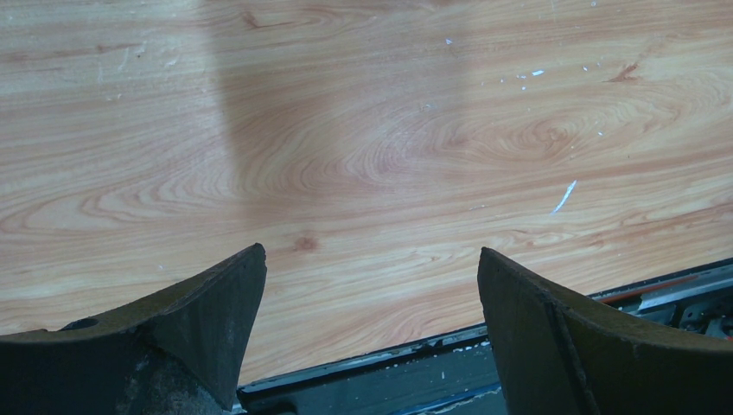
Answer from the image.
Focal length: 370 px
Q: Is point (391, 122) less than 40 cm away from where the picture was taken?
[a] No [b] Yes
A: [b] Yes
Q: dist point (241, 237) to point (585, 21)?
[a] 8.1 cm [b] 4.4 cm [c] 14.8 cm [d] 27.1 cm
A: [d] 27.1 cm
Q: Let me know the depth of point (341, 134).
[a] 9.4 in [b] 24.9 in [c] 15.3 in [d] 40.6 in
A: [a] 9.4 in
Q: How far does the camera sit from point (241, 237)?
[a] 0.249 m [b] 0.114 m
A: [a] 0.249 m
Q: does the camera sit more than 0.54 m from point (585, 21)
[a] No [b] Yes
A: [a] No
